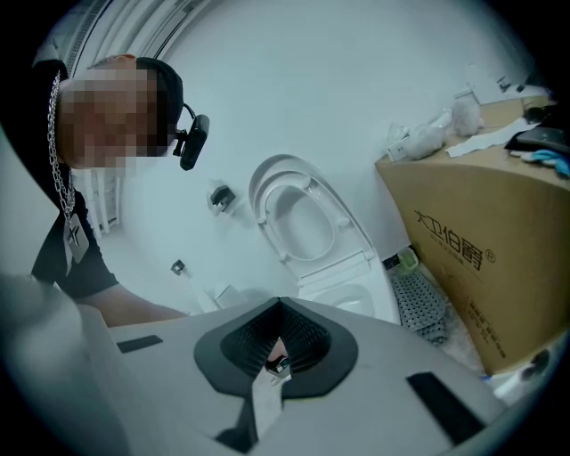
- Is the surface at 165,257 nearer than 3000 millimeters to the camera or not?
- yes
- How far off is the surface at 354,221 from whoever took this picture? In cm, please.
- 43.3 centimeters
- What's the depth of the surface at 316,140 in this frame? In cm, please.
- 58.1 centimeters
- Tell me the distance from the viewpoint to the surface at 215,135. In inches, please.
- 26.2 inches
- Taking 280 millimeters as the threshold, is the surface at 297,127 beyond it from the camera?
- yes
